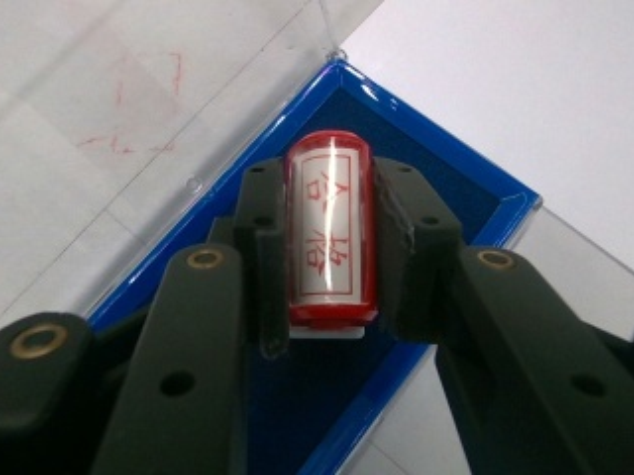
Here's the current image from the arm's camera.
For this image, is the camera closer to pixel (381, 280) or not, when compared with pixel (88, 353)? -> no
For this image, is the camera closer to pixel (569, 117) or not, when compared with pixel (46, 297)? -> no
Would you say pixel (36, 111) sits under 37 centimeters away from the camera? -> yes
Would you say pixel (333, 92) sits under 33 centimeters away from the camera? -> yes
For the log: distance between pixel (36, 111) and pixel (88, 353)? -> ~14.1 centimeters
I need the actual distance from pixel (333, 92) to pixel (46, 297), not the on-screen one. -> ~12.2 centimeters
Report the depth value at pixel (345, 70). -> ~14.9 centimeters
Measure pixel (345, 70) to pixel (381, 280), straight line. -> ~8.3 centimeters
